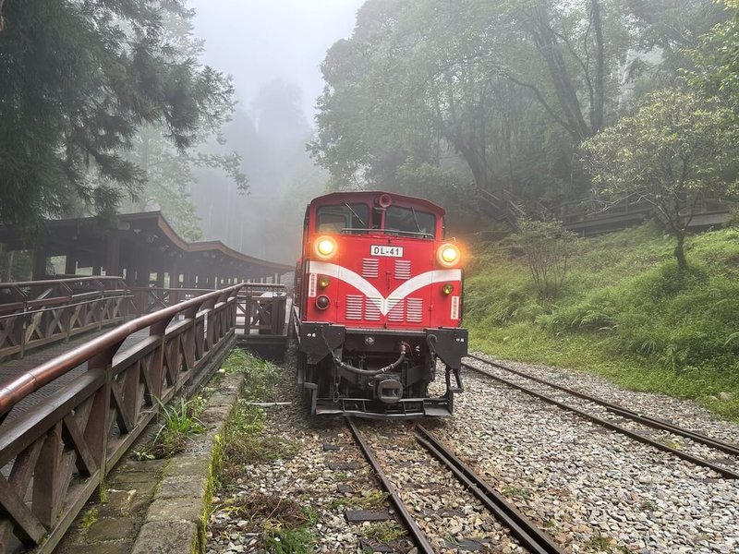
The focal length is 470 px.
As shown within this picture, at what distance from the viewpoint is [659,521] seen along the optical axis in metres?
3.65

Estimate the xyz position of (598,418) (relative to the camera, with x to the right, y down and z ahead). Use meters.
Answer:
(3.07, 1.91, 6.25)

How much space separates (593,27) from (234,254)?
66.0 ft

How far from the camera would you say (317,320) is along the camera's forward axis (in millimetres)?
5840

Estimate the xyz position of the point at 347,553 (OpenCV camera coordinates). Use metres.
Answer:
(-0.14, 1.81, 3.04)

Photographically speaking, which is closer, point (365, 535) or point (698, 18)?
point (365, 535)

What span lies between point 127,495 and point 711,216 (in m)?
17.7

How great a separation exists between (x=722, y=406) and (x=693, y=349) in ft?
7.28

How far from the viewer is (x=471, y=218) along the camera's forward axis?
81.8 feet

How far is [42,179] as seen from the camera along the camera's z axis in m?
8.27

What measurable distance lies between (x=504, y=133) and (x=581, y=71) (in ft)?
16.1

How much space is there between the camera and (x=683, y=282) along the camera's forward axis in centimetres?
1114

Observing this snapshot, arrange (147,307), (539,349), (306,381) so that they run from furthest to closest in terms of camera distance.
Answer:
(147,307) > (539,349) > (306,381)

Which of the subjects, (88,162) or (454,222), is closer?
(88,162)

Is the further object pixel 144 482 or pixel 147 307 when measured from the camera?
pixel 147 307

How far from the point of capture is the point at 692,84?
9.70 meters

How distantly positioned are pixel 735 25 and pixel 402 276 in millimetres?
8112

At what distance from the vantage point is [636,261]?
14547mm

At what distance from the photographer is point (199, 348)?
5.88m

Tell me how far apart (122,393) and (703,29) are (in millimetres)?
23065

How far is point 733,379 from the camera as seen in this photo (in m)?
7.70

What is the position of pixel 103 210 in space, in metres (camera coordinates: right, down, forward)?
(-7.11, -1.79, 12.46)

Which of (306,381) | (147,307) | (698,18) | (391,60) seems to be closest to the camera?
(306,381)
